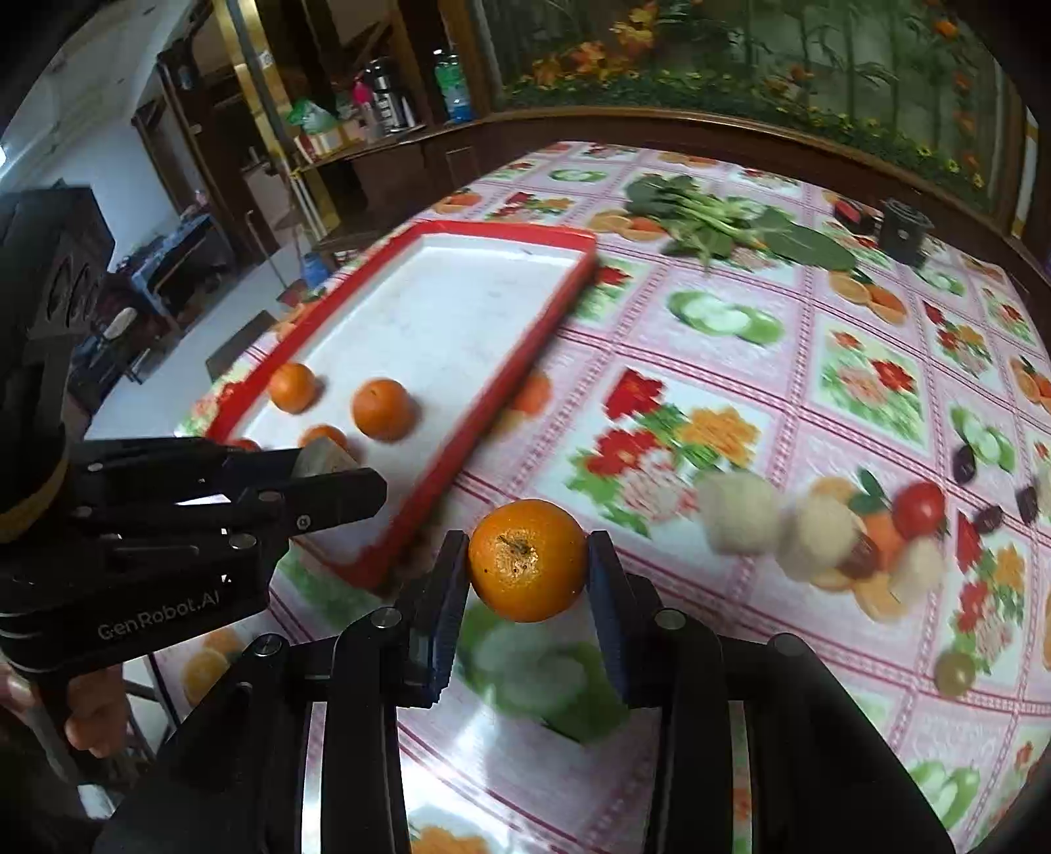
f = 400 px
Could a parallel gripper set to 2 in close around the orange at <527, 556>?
Yes

